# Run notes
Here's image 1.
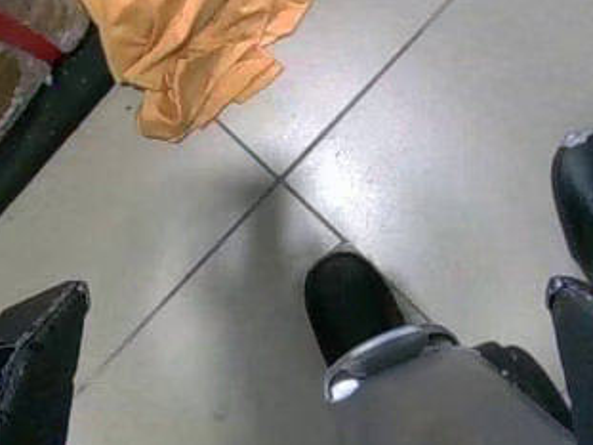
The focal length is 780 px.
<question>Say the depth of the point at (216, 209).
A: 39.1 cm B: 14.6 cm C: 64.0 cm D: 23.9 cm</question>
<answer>C</answer>
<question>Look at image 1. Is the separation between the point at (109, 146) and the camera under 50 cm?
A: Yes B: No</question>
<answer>B</answer>
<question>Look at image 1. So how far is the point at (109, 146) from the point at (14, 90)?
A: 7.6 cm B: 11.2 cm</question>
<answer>B</answer>
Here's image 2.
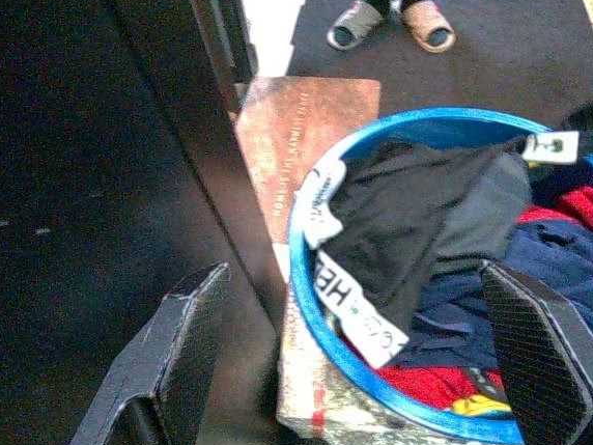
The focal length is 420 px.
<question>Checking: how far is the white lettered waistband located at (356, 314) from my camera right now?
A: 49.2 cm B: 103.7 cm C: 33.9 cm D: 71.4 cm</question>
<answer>C</answer>
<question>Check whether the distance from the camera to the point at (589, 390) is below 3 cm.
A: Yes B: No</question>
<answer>B</answer>
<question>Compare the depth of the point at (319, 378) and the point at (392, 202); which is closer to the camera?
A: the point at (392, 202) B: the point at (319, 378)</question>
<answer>A</answer>
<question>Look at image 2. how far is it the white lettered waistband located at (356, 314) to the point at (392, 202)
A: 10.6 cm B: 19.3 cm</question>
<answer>A</answer>
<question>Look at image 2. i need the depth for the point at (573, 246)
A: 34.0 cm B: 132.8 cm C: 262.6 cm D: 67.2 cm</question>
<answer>A</answer>
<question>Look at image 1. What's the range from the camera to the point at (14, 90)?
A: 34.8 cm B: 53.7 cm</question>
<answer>B</answer>
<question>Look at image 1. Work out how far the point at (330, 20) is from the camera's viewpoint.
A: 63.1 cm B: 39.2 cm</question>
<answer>A</answer>
